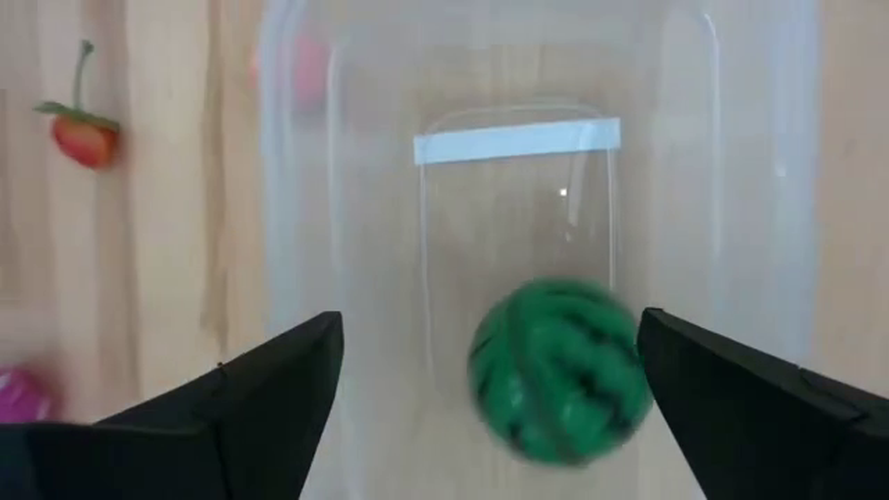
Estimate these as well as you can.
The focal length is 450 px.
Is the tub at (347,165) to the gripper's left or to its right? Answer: Left, as far as I can tell.
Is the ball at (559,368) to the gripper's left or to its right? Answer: Right, as far as I can tell.
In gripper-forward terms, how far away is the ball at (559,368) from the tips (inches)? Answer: Looks like 0.8 in.
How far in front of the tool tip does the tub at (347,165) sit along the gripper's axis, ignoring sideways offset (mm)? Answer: 100 mm from the fingertips.
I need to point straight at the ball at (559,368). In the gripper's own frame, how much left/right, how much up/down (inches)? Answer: Move the gripper 0.9 in to the right and 1.0 in down.
